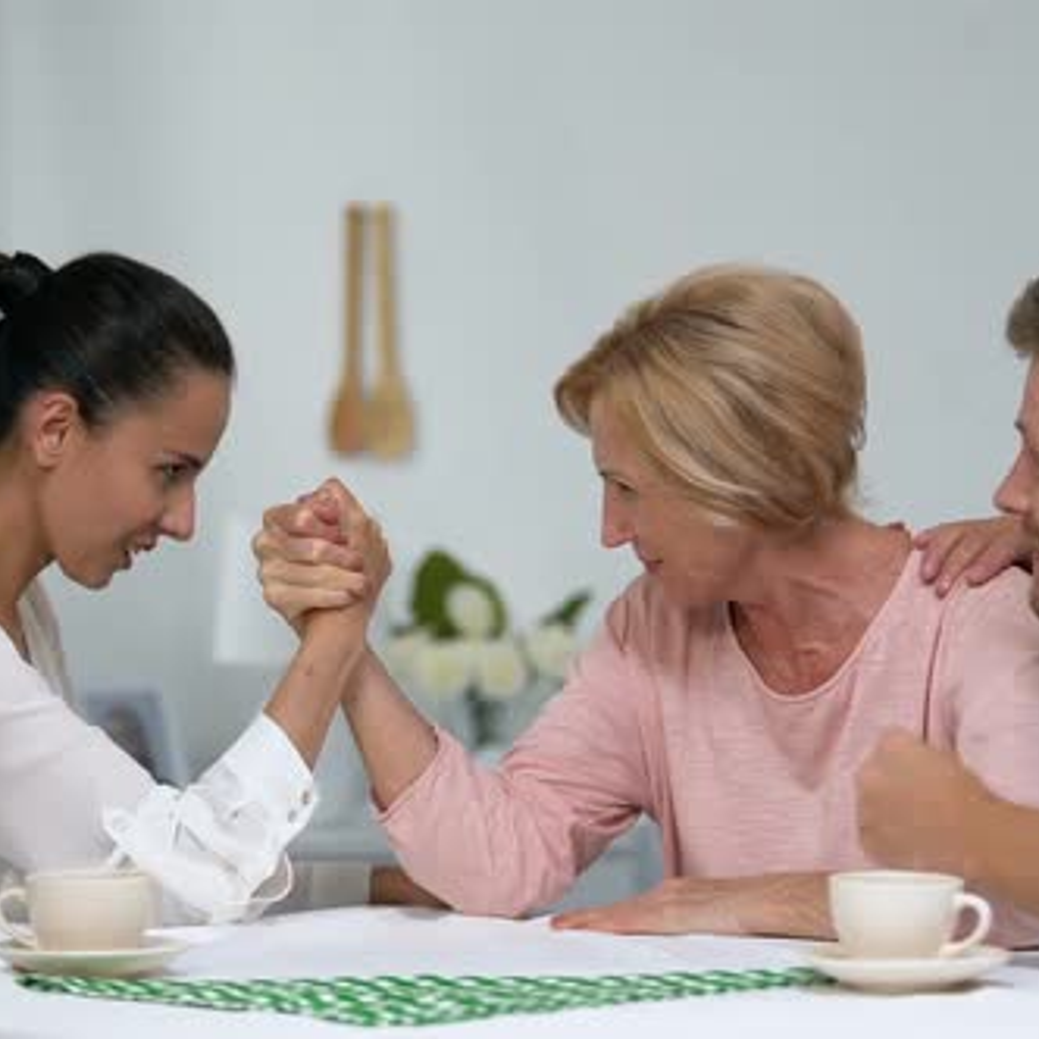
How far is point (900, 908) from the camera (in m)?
2.89
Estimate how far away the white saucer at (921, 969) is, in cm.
288.5
